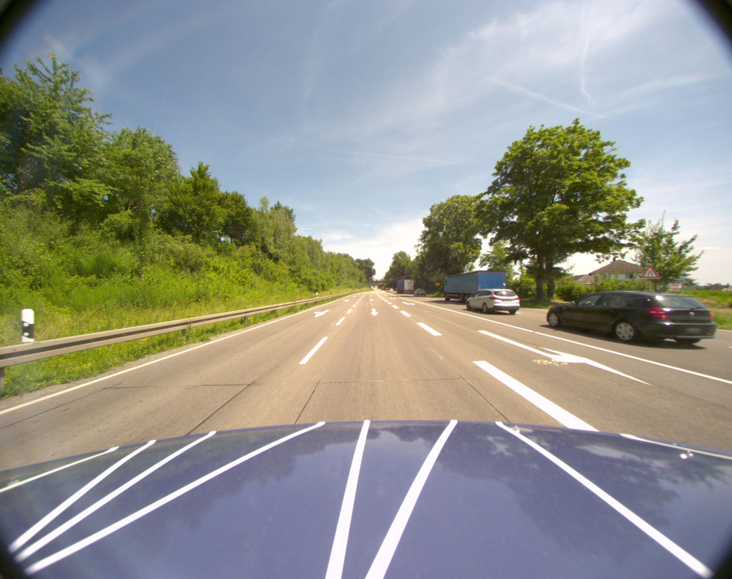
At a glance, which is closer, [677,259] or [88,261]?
[88,261]

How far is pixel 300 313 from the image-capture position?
63.5ft

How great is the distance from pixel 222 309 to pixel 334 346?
36.8ft

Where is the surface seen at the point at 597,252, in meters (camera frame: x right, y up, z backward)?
(21.12, 3.66, -23.57)

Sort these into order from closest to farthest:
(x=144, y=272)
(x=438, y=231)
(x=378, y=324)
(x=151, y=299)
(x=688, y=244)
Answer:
1. (x=378, y=324)
2. (x=151, y=299)
3. (x=144, y=272)
4. (x=688, y=244)
5. (x=438, y=231)

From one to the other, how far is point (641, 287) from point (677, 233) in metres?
10.6

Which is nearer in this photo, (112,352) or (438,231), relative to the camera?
(112,352)

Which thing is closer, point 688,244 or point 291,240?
point 688,244

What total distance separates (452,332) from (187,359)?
8.14 metres

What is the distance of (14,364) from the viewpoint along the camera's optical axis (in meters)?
4.15

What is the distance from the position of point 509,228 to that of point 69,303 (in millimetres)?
30834

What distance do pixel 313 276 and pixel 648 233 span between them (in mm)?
41312

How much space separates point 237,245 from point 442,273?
41480 mm

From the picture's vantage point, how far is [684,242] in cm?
1758

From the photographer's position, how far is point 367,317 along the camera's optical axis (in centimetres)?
1522

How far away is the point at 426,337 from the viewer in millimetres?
8555

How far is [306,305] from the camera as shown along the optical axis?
76.4 feet

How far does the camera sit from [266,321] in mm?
14212

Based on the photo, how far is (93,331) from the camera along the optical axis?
8.55 meters

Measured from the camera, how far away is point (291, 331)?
10.7 m

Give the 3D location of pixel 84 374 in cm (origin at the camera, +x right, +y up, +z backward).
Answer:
(-663, -191, -601)

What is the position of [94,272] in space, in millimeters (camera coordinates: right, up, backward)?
(-14692, 1087, -13828)

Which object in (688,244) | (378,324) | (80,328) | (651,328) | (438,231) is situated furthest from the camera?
(438,231)
